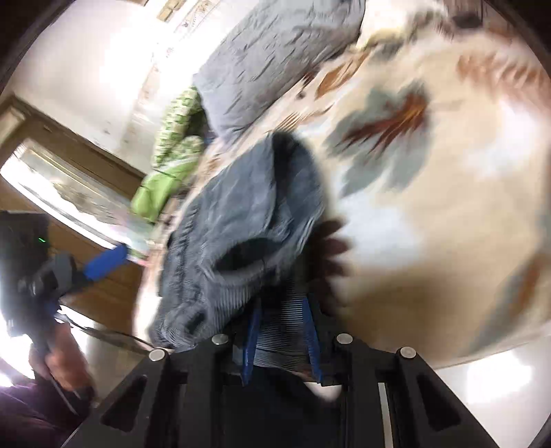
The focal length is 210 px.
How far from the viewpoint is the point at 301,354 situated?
105 mm

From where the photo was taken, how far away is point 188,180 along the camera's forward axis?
0.761 m

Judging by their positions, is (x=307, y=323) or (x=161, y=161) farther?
(x=161, y=161)

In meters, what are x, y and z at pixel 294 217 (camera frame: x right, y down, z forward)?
(0.010, -0.017, 0.137)

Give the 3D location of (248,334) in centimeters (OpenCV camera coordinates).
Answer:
(-1.3, 3.9, 8.4)

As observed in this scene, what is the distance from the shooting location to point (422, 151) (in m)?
0.127

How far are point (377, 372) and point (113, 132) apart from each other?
5.648 ft

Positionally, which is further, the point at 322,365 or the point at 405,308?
the point at 405,308

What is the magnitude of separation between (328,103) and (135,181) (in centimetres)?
140.9

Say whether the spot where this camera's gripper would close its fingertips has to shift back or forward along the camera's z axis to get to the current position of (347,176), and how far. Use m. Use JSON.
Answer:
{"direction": "forward", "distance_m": 0.044}

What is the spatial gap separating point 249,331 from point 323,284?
0.076 metres

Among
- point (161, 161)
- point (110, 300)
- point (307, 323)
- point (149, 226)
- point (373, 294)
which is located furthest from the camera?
point (149, 226)

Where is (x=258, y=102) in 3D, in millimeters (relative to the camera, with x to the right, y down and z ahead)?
(-58, -392, 497)

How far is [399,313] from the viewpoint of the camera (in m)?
0.101

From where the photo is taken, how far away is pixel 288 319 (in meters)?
0.114

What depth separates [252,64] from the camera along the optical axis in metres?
0.414

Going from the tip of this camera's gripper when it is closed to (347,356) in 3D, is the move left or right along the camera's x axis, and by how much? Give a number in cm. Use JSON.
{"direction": "right", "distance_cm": 2.5}

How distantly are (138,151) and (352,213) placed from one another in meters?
1.588

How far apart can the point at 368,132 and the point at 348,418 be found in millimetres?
219

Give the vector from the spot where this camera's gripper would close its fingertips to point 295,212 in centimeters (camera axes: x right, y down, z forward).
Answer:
(1.0, -5.7, 0.9)

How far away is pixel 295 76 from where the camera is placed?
1.387 ft

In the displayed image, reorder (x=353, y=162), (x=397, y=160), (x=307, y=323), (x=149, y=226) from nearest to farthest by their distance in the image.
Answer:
(x=307, y=323), (x=397, y=160), (x=353, y=162), (x=149, y=226)

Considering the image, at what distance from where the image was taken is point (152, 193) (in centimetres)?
76.2

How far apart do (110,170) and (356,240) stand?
62.04 inches

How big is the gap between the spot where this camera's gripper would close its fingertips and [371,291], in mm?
57

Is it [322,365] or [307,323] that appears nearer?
[322,365]

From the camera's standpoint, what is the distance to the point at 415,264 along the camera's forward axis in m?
0.107
